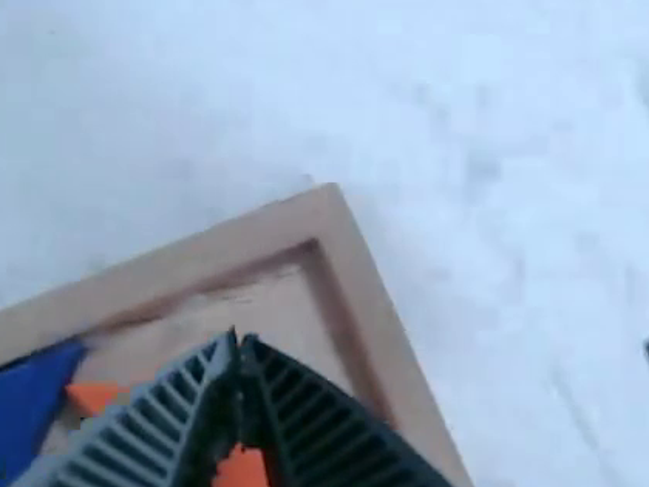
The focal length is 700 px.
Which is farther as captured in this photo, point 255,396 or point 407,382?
point 407,382

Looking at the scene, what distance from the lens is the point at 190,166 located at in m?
0.136

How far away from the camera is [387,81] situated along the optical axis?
5.76 inches

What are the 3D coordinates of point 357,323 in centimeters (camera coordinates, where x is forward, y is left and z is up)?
(13.7, -0.6, -1.5)

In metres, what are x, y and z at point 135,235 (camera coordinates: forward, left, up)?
(0.133, 0.036, 0.001)

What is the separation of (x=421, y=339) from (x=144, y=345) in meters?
0.054

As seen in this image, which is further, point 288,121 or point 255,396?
point 288,121

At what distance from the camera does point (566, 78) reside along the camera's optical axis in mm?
154

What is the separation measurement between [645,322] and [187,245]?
9.4 centimetres

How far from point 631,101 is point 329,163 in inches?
2.65

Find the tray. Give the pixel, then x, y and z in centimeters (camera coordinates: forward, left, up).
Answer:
(329, 217), at (13.8, -0.1, 0.5)

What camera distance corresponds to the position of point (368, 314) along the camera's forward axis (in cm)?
13.8

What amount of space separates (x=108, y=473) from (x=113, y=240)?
0.053 meters

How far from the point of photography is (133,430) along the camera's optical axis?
0.329 feet

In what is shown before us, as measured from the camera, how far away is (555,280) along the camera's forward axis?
0.148 m

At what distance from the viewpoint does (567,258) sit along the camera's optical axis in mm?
149

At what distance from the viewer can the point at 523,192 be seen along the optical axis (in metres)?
0.149
